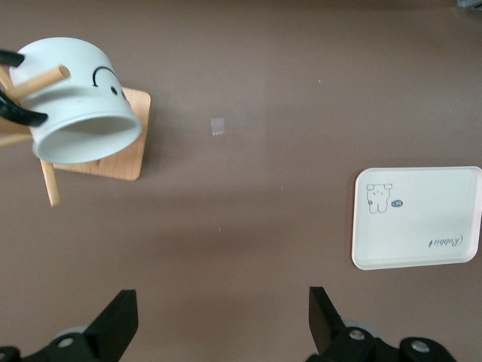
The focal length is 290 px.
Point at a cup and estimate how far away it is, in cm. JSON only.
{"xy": [80, 102], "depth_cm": 23.6}
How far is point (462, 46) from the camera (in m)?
0.596
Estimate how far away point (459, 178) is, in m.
0.635
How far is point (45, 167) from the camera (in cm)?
29.8
